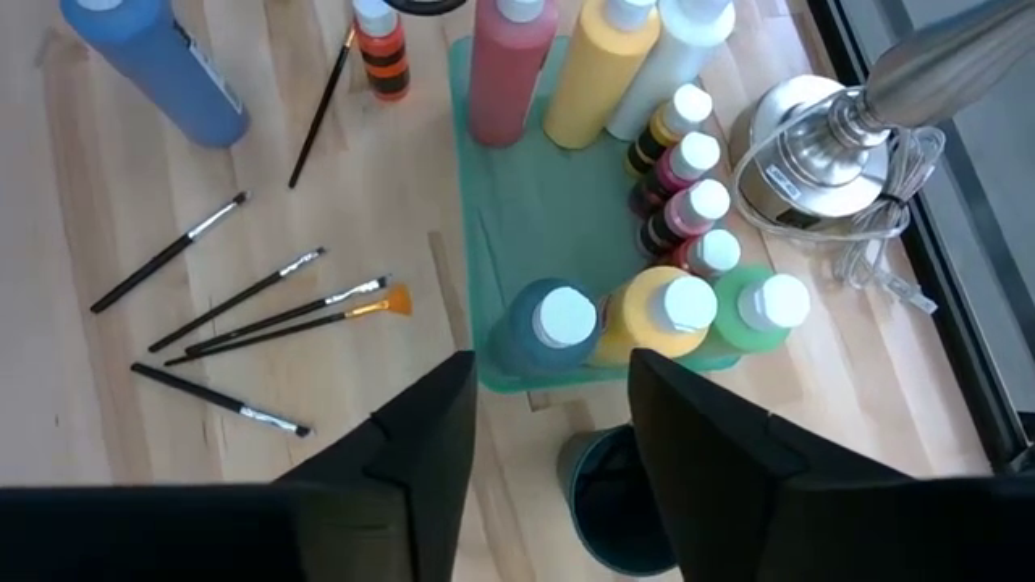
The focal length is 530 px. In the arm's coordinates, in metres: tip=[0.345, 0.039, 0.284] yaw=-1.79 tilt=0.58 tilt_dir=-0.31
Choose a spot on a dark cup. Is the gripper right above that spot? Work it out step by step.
Dark cup: at (623, 495)
Spot straight below the gripper: (505, 393)
Gap right in the image ≈ 0.083 m
Gap up in the image ≈ -0.071 m
Image right, in the arm's axes = (cos(yaw), sin(yaw)) = (cos(-1.79), sin(-1.79)) = (-0.217, -0.976)
Image up, in the arm's axes = (-sin(yaw), cos(yaw)) = (0.976, -0.217)
Move = gap right · image right + gap up · image up = 0.083 · (-0.217, -0.976) + (-0.071) · (0.976, -0.217) = (-0.087, -0.066) m
New position = tip + move = (0.345, 0.039) + (-0.087, -0.066) = (0.258, -0.027) m
Distance to move = √((-0.087)² + (-0.066)²) = 0.109 m
Lined up (within 0.02 m)? 0.109 ≥ 0.02, so no
